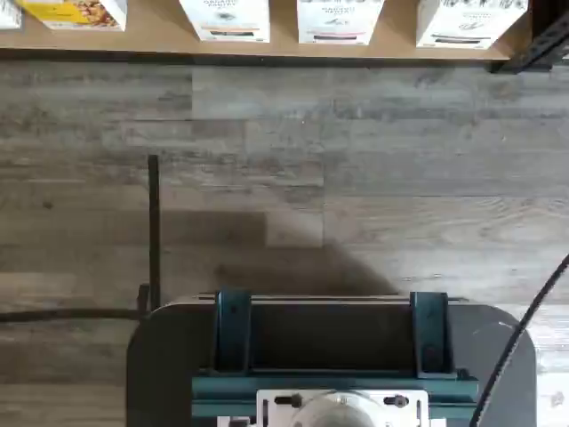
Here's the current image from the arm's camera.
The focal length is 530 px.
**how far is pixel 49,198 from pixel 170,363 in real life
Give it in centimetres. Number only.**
52.8

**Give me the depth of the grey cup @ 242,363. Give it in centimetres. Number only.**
No grey cup in view

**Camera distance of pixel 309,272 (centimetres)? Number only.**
99.2

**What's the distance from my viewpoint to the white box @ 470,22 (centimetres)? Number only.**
79.4

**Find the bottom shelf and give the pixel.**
266,45

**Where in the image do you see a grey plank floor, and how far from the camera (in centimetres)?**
356,150, 99.2 cm

